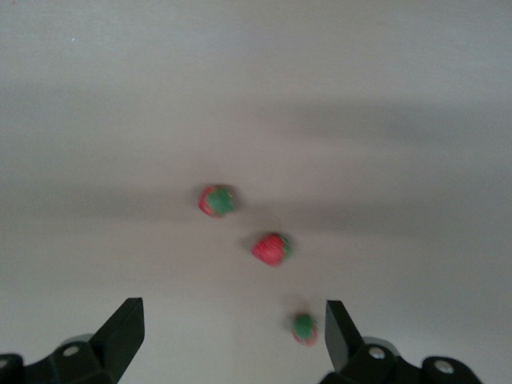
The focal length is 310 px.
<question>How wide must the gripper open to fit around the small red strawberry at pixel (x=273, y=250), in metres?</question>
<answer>That'd be about 0.033 metres.</answer>
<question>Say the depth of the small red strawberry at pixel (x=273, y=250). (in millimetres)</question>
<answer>Roughly 305 millimetres from the viewpoint.</answer>
